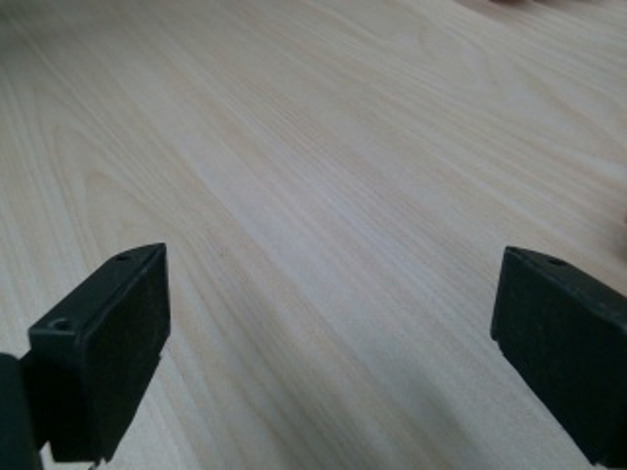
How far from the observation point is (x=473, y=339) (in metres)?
0.135

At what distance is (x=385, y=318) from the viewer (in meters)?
0.141

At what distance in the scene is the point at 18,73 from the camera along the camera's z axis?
0.226 m

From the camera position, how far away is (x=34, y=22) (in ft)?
0.834

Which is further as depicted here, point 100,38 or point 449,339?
point 100,38

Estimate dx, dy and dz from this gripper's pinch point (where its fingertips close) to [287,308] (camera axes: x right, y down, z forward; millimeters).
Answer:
(-11, 16, 31)

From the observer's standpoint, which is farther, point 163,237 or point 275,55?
point 275,55

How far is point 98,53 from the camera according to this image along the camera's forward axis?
0.757ft

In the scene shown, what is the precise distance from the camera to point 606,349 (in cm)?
6.7

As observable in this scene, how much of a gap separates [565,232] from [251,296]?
4.43 inches

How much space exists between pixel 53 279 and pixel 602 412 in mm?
167

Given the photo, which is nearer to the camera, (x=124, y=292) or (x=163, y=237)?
(x=124, y=292)

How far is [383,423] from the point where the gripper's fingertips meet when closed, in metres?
0.050

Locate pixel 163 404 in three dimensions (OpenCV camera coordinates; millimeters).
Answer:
(-47, 52, 128)

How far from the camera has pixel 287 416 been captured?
0.125m

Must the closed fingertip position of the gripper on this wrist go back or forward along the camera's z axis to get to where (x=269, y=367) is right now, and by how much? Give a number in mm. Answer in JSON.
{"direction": "forward", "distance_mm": 21}

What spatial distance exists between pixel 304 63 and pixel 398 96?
0.171 ft

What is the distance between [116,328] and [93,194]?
0.124m

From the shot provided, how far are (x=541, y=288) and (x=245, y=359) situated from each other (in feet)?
0.292

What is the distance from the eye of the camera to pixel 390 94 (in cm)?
19.8

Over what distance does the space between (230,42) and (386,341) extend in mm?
181

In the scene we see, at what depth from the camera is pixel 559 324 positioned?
0.251 feet

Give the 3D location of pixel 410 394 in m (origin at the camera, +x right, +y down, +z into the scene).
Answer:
(0.028, 0.047, 0.127)

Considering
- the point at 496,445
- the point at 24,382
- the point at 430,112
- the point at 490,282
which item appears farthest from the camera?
the point at 430,112

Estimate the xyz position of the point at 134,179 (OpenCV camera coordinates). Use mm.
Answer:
(-77, -24, 179)

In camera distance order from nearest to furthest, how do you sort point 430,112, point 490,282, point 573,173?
point 490,282 → point 573,173 → point 430,112

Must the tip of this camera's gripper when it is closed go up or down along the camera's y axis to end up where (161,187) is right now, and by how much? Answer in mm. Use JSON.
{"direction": "up", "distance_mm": 29}
